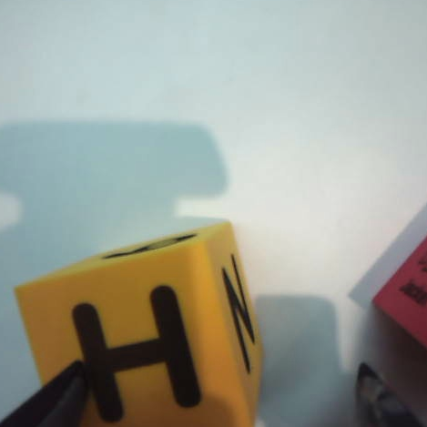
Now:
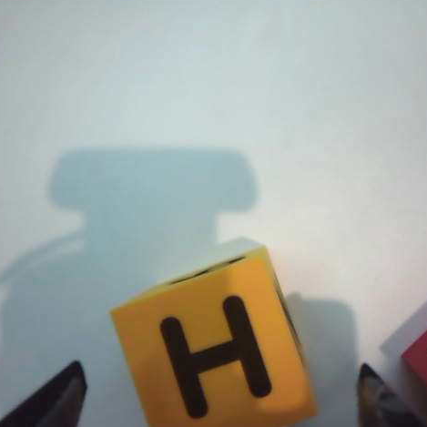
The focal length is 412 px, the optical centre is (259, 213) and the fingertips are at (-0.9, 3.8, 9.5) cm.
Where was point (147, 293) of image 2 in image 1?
[64, 271]
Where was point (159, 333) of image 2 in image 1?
[71, 321]
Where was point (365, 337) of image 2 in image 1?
[332, 286]
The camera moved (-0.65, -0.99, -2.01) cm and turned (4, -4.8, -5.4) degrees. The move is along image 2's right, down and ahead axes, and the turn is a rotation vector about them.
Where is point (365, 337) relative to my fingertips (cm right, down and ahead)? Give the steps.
Match in image 1: (332, 286)
Lens distortion: small, but the shift is too small to rely on once the turn is undone
Depth ≈ 17.2 cm
Right of the camera = (x - centre x) · depth / focal length = (365 - 259) · 17.2 / 412 = 4.4 cm
Down from the camera = (y - centre y) · depth / focal length = (337 - 213) · 17.2 / 412 = 5.2 cm
From the fingertips = (right, down, depth) - fingertips = (4.4, 5.2, 17.2) - (-0.9, 3.8, 9.5) = (5.3, 1.4, 7.7) cm
Between the fingers? no
